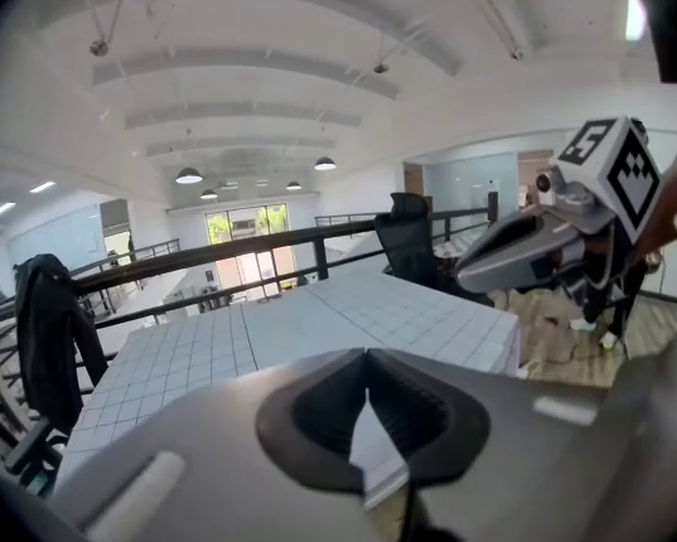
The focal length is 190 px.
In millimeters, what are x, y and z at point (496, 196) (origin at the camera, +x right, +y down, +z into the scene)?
(2474, -1165, 2257)

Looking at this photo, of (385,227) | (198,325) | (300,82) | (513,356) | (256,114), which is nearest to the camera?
(513,356)

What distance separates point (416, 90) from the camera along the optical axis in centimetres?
270.9

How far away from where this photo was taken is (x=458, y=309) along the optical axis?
0.531m

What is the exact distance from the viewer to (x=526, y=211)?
0.129 metres

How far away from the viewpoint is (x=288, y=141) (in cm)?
447.4

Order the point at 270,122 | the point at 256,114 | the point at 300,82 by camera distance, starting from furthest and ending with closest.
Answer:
the point at 270,122 > the point at 256,114 > the point at 300,82

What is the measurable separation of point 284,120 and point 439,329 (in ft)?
16.816

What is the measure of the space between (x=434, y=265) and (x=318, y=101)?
428.3 cm

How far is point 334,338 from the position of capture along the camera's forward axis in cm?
51.3

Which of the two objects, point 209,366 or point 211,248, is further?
point 211,248

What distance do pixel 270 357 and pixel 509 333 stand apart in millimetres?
630

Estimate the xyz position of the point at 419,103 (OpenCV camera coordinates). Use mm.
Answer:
(1589, -3455, 2845)

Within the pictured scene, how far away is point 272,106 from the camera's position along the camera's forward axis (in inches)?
125.95

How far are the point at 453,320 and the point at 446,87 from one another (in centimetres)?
436.1

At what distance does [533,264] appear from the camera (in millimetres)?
94

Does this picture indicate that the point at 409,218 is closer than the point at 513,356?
No

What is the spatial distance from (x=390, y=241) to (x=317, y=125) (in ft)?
15.460

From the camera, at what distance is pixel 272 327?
608 millimetres

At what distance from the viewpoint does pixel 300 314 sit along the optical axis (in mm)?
668

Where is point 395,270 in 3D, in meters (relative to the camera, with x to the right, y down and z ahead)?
(0.326, -0.001, 1.058)

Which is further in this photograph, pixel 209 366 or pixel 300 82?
pixel 300 82

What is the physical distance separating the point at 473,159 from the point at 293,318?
5104 millimetres
